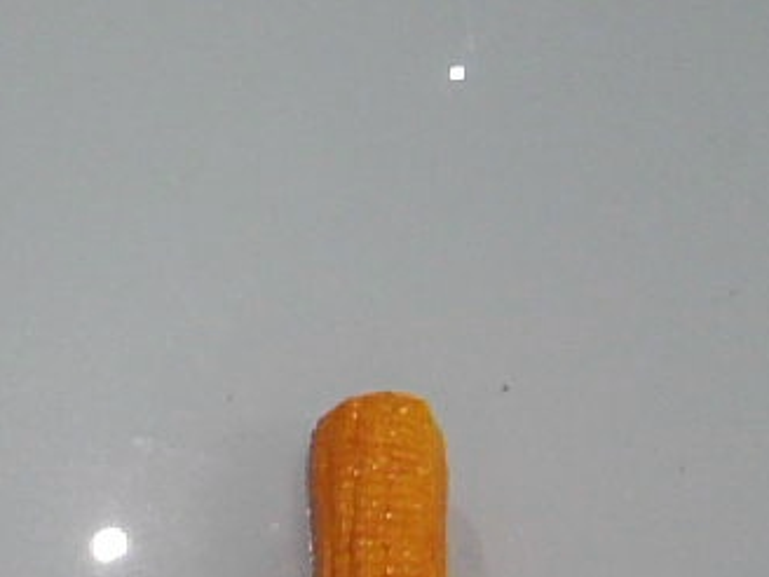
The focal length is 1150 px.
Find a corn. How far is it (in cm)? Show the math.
Location: (385, 514)
Edge pixels: (311, 541), (447, 540)
Size in the image = √((447 - 311)² + (541 - 540)²) = 136 px
Real size ≈ 4.0 cm
Depth = focal length × real size / size in the image = 1150 × 4.0 / 136 = 33.8 cm
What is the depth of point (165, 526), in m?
0.40
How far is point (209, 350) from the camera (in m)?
0.44
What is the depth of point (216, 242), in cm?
47.5
